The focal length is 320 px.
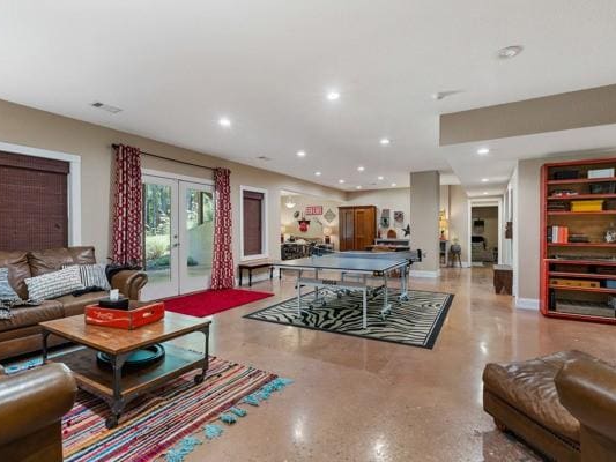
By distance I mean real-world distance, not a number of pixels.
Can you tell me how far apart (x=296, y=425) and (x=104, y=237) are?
13.2 ft

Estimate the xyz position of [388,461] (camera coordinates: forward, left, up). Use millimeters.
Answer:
(1656, -430, -1222)

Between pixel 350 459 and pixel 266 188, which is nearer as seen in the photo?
pixel 350 459

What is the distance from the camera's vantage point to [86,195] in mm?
4397

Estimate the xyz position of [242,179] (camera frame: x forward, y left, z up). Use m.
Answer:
(7.06, 1.46, 1.14)

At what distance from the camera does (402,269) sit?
5.21m

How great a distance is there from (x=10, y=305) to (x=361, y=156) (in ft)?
18.0

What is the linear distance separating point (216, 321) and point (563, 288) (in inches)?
188

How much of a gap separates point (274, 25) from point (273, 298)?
14.1ft

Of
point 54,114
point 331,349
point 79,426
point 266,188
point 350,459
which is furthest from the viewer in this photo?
point 266,188

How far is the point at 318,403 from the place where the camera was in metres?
2.22

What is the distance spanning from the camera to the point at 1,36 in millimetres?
2437

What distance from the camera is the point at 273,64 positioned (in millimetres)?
2764

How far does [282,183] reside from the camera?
833 cm

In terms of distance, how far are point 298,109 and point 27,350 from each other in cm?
364

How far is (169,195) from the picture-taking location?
566 centimetres

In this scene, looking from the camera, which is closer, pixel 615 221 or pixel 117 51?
pixel 117 51

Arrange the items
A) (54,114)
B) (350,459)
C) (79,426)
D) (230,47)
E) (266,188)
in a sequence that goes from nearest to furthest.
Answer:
(350,459), (79,426), (230,47), (54,114), (266,188)

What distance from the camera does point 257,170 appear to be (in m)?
7.46

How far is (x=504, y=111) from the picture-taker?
359cm

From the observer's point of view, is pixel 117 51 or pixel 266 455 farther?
pixel 117 51

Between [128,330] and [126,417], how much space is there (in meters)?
0.56

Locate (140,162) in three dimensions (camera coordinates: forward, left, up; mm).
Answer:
(5021, 2616, 1075)
